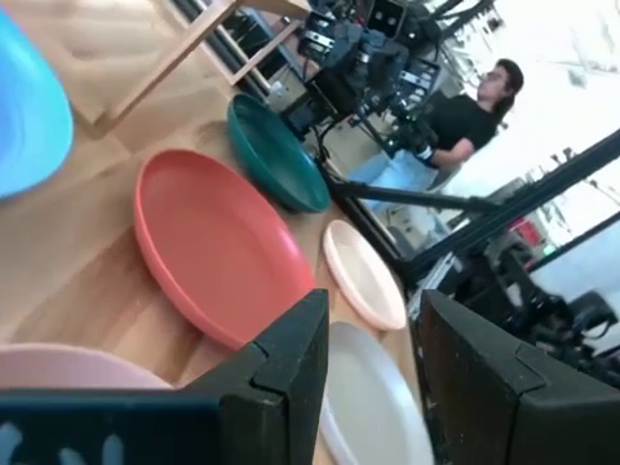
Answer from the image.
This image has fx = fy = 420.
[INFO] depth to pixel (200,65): 62.9 cm.
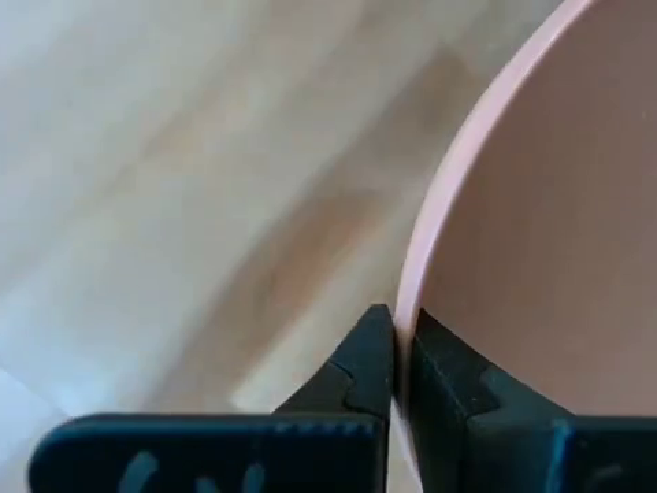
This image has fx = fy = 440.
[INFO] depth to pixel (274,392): 22.5 cm.
